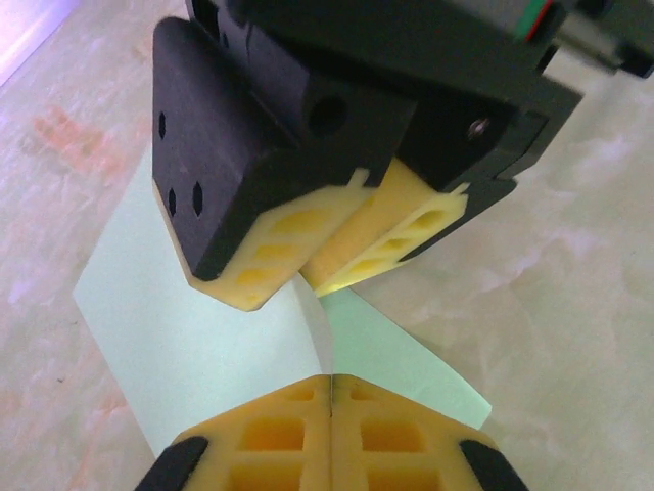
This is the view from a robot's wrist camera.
Question: Please tell me whether point (78, 137) or the sheet at (184, 327) is farther from the camera. Tell me briefly.
Answer: Farther: point (78, 137)

Question: Where along the depth axis is point (103, 382), counting from the camera? [centimetres] Tell me briefly.
Answer: It's roughly 19.0 cm from the lens.

Question: What's the spatial distance between the sheet at (184, 327) and point (78, 137)? [centimetres] Tell me briefly.
Answer: Roughly 22.0 cm.

